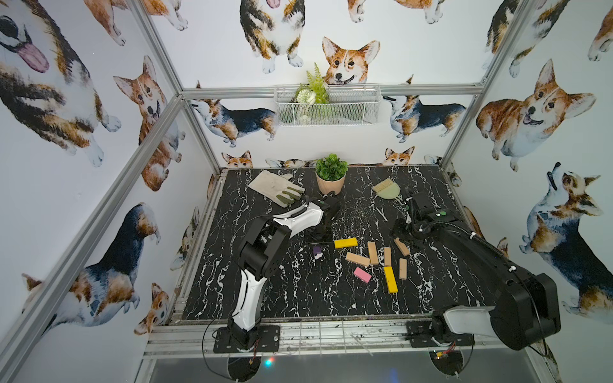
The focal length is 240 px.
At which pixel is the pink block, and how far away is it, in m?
(361, 274), 0.876 m
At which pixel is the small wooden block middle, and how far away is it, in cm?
(387, 251), 93.5 cm
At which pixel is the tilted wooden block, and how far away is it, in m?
(364, 260), 0.913 m
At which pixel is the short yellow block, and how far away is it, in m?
(343, 243), 0.957 m
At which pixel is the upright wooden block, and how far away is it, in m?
(373, 255), 0.923 m
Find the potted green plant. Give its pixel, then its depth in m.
(330, 171), 1.034 m
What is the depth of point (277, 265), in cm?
56.0
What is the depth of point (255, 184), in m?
1.17
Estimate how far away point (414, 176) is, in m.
1.21
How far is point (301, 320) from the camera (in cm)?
80.5
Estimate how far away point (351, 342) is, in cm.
74.6
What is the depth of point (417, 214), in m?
0.66
